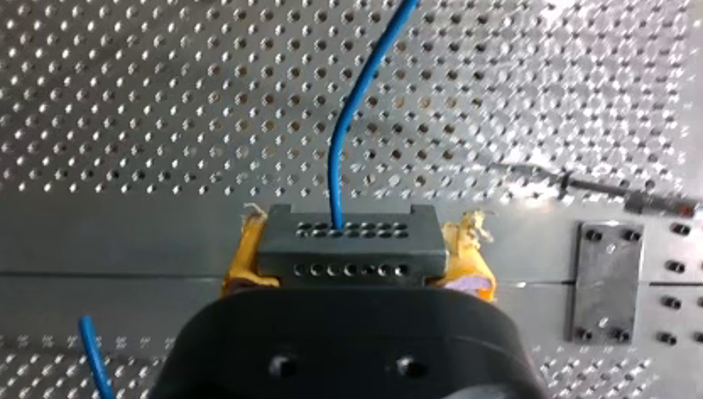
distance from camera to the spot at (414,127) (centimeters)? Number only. 39.4
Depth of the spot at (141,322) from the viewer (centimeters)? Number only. 41.1
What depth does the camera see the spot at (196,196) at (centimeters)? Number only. 39.8
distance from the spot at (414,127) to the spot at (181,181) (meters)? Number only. 0.187
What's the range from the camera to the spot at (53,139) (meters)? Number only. 0.391
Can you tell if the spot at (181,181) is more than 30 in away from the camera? nope
